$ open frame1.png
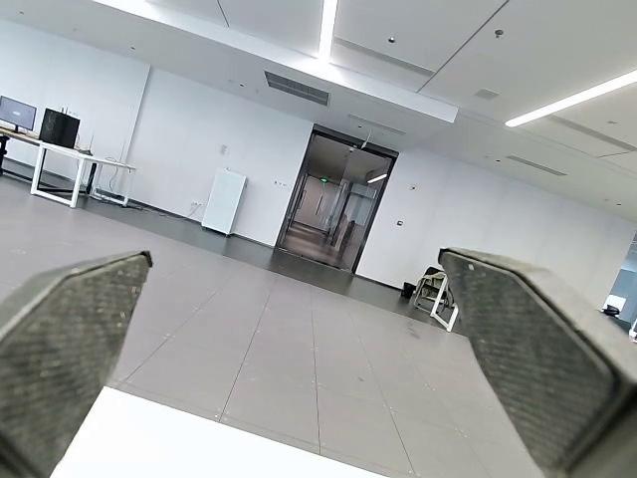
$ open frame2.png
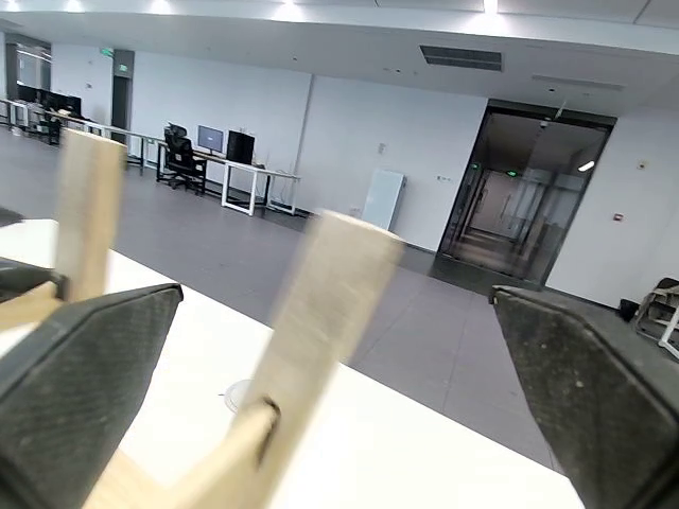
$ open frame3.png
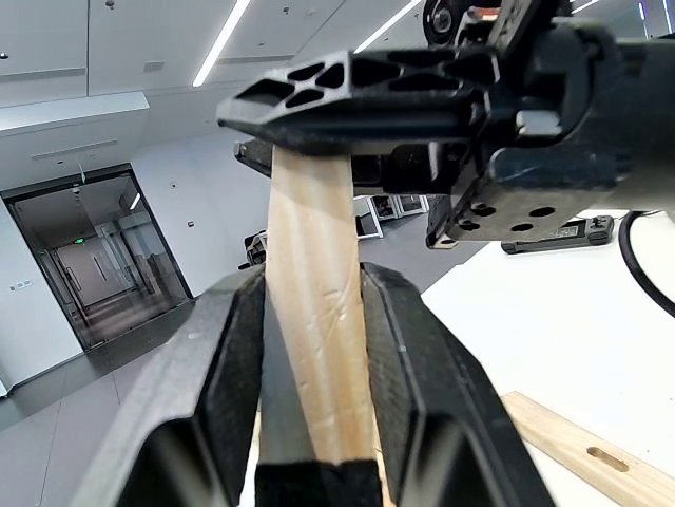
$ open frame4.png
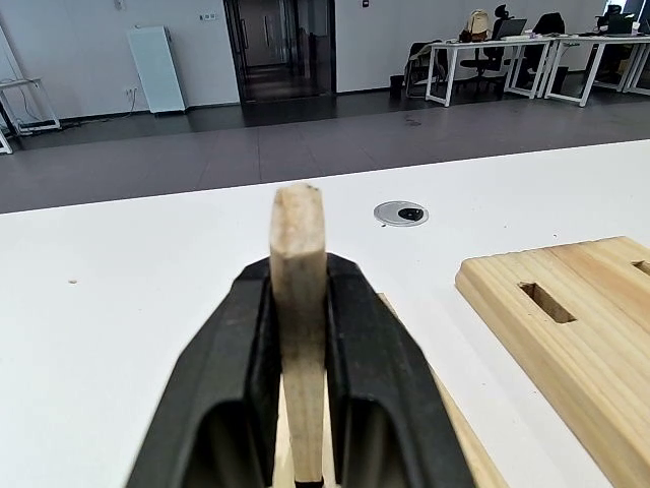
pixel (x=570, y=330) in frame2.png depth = 6.4 centimetres
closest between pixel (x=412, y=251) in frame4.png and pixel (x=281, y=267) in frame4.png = Pixel (x=281, y=267) in frame4.png
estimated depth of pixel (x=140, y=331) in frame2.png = 7.8 centimetres
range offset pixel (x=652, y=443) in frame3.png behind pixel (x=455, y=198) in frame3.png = 13.4 centimetres
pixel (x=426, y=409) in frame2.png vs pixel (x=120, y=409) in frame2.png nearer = Pixel (x=120, y=409) in frame2.png
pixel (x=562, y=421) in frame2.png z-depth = 6.8 centimetres
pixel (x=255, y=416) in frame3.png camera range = 7.8 centimetres
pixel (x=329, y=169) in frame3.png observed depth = 9.4 centimetres
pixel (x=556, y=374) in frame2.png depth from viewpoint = 6.9 centimetres
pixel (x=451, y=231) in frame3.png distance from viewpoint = 12.2 centimetres
